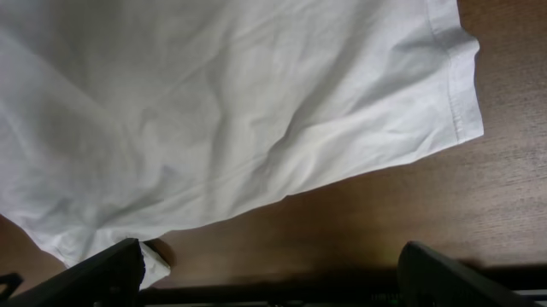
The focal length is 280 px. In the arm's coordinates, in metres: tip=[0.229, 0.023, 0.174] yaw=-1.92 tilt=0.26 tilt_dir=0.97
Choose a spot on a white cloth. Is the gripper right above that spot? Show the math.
White cloth: at (192, 107)
Spot straight below the gripper: (321, 123)
Gap right in the picture ≈ -0.132 m
Gap up in the picture ≈ 0.008 m
Picture right, in the arm's axes = (cos(yaw), sin(yaw)) = (cos(-1.92), sin(-1.92)) = (-0.342, -0.940)
Picture up, in the arm's axes = (-sin(yaw), cos(yaw)) = (0.940, -0.342)
Move = gap right × picture right + gap up × picture up = -0.132 × (-0.342, -0.940) + 0.008 × (0.940, -0.342) = (0.053, 0.121) m
New position = tip + move = (0.229, 0.023) + (0.053, 0.121) = (0.282, 0.144) m
Distance to move = √(0.053² + 0.121²) = 0.132 m
Lined up (within 0.02 m)? 0.132 ≥ 0.02, so no
